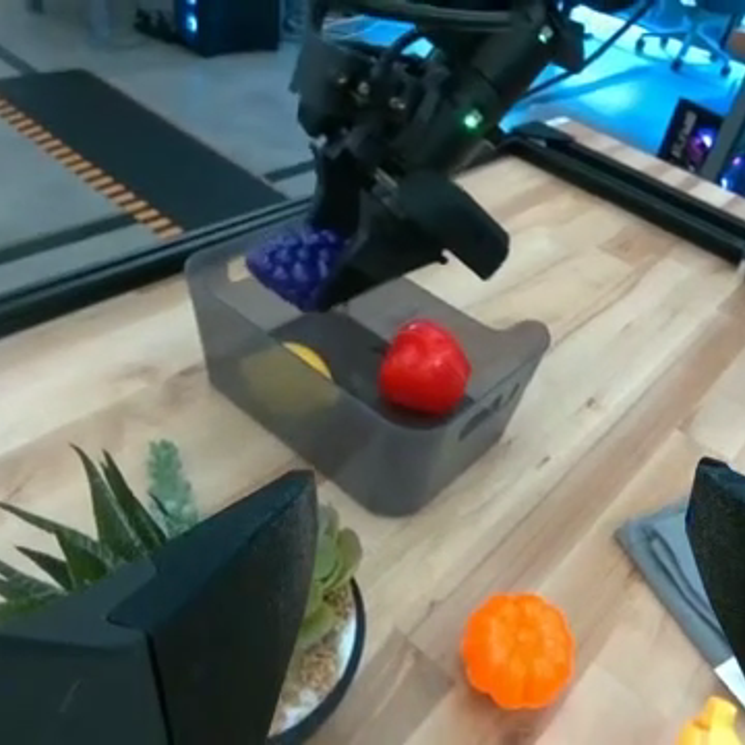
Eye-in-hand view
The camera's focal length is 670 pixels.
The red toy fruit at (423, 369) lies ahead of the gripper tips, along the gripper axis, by 30 cm.
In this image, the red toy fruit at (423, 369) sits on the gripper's left.
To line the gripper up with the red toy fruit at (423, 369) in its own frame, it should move 2 cm left and 8 cm down.
